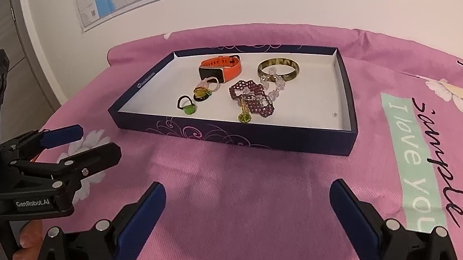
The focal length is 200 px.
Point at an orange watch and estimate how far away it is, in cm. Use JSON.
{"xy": [222, 68], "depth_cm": 27.3}
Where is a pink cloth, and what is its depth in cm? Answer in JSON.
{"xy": [248, 244], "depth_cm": 12.6}
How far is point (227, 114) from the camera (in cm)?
23.5
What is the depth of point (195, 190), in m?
0.166
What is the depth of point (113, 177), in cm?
18.5
